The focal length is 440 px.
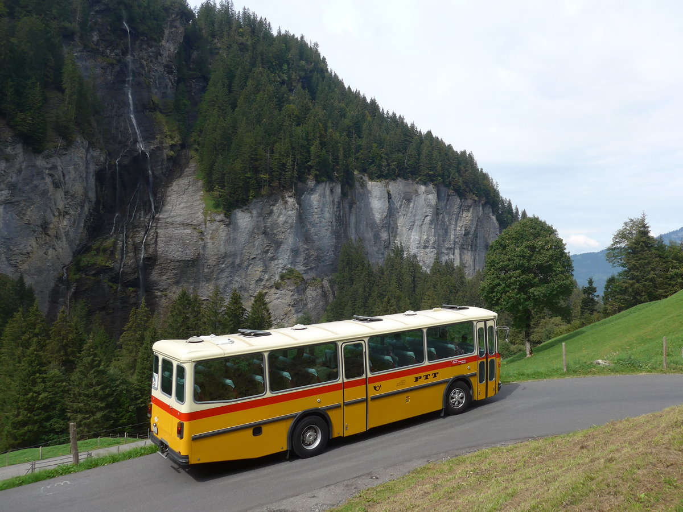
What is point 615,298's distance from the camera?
6212cm

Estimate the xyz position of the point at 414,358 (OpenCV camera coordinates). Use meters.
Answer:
(2.11, 2.97, 12.66)

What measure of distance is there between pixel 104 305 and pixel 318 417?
6908 centimetres

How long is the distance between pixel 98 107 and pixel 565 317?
264 feet

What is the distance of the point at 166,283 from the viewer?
75000 mm

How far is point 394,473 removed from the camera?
959cm

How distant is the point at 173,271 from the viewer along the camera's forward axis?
7550 centimetres

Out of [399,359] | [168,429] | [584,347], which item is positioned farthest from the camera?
[584,347]

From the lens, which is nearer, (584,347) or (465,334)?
(465,334)

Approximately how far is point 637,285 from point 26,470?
67.1m

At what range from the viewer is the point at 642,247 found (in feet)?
198

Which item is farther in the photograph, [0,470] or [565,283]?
[565,283]

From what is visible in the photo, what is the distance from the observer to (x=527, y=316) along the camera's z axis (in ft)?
132

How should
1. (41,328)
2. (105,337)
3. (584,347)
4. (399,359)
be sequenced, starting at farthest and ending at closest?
(105,337), (41,328), (584,347), (399,359)

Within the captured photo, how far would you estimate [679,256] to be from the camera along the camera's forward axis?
60.5m

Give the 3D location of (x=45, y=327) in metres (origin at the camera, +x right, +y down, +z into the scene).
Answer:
(-34.40, 8.31, 50.75)

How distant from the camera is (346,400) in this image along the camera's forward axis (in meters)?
11.5

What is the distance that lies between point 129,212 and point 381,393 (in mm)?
75880

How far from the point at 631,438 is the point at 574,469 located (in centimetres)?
151

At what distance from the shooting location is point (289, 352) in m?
10.7

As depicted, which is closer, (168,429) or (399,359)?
(168,429)

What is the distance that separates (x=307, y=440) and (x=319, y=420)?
1.87 ft

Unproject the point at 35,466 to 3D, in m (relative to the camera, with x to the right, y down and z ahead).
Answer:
(-8.35, 5.74, 11.91)
